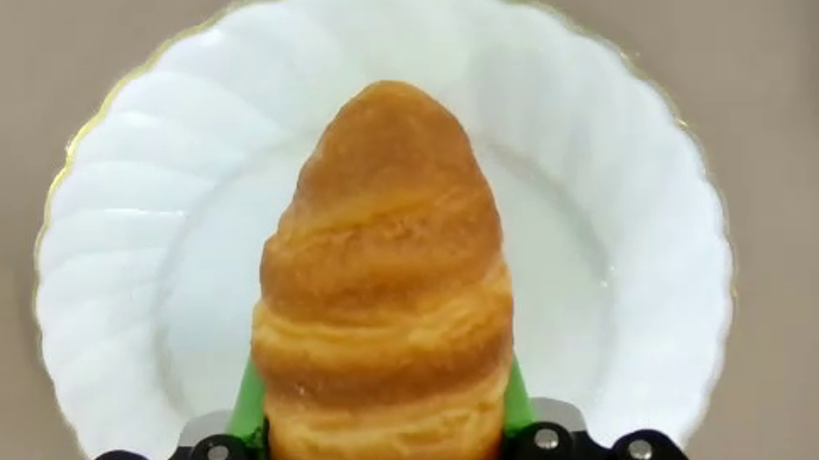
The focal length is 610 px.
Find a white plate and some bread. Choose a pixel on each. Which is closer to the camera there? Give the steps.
White plate: pixel (173, 187), depth ≈ 17.0 cm
Bread: pixel (380, 328), depth ≈ 10.1 cm
Comparison: 10.1 < 17.0
Closer: bread
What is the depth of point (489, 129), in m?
0.16
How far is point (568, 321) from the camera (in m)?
0.18
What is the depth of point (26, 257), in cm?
19.0
